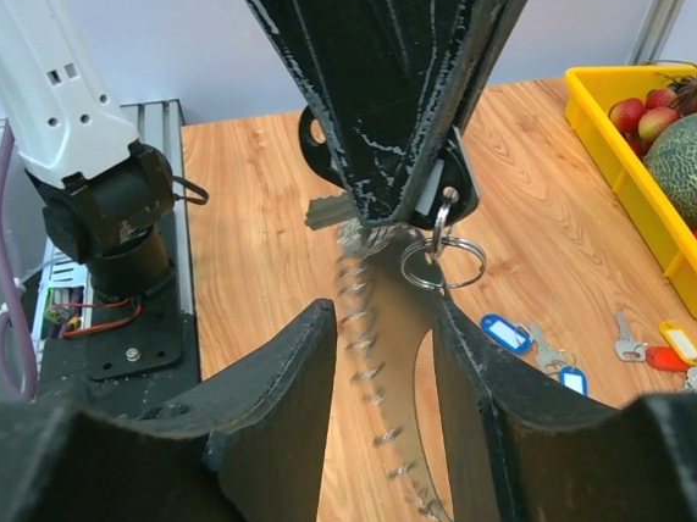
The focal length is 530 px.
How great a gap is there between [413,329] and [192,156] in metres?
0.541

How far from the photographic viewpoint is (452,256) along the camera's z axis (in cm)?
51.0

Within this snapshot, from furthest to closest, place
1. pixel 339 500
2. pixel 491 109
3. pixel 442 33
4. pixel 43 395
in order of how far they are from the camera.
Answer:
pixel 491 109, pixel 43 395, pixel 339 500, pixel 442 33

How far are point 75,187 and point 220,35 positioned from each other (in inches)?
14.73

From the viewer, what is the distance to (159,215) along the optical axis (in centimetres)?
41.2

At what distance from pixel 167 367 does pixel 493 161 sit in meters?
0.418

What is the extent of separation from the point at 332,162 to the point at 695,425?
0.358ft

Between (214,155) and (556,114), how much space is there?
445 millimetres

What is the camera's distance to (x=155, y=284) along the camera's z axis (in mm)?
467

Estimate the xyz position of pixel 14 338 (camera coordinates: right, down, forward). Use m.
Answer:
(-0.273, 0.063, 0.452)

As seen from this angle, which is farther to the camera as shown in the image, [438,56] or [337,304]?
[337,304]

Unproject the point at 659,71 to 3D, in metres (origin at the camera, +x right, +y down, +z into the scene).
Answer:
(0.405, -0.247, 0.641)

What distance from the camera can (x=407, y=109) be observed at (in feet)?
0.347

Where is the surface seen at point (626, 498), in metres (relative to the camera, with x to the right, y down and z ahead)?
(0.021, 0.018, 0.038)

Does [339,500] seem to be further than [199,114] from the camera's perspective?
No

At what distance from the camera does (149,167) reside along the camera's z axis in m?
0.390

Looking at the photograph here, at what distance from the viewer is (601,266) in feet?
1.636

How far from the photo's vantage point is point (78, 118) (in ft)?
1.123

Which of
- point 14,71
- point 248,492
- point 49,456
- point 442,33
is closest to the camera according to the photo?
point 49,456

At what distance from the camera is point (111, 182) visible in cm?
37.4

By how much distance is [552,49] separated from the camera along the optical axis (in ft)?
2.516

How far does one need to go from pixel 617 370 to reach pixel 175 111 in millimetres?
589

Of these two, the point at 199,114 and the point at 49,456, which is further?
the point at 199,114
